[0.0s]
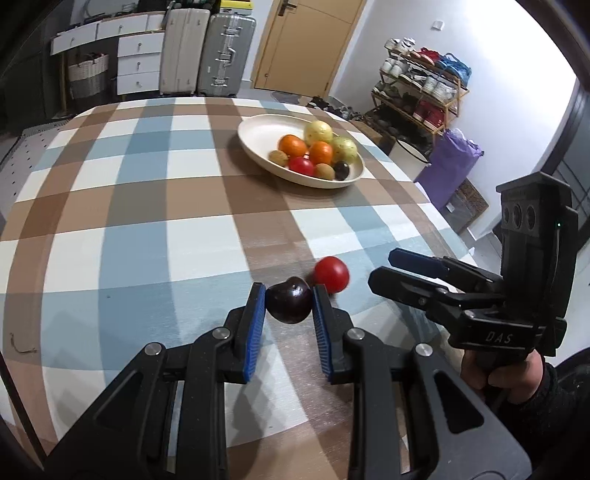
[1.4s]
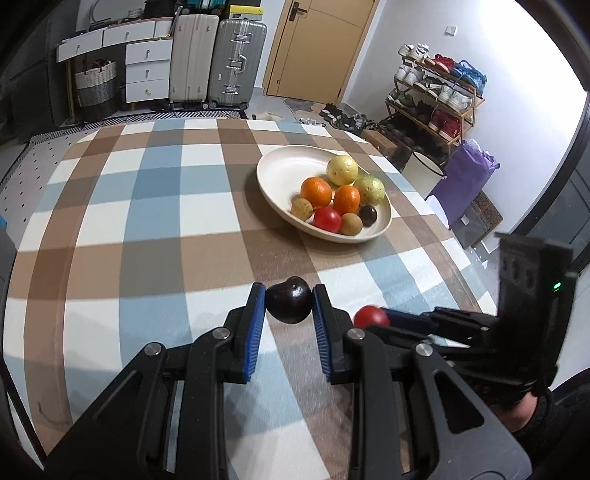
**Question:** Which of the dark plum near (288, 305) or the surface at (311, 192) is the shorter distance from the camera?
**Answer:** The dark plum near (288, 305).

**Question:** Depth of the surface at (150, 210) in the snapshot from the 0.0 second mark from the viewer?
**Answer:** Around 194 millimeters.

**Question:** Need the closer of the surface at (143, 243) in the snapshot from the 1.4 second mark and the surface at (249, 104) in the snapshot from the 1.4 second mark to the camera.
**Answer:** The surface at (143, 243) in the snapshot from the 1.4 second mark.

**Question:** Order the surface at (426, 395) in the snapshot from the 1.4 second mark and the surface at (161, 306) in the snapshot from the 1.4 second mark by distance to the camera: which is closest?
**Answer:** The surface at (426, 395) in the snapshot from the 1.4 second mark.

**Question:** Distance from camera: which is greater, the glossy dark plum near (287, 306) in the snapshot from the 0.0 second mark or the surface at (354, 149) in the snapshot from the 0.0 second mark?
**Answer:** The surface at (354, 149) in the snapshot from the 0.0 second mark.

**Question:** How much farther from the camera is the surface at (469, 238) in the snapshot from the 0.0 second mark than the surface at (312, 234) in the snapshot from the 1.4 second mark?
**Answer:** 949 millimeters.

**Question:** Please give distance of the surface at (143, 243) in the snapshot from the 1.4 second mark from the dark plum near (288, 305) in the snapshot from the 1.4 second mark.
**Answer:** Around 169 millimeters.

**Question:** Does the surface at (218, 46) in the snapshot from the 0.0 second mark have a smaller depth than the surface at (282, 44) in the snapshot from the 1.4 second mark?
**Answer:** Yes.

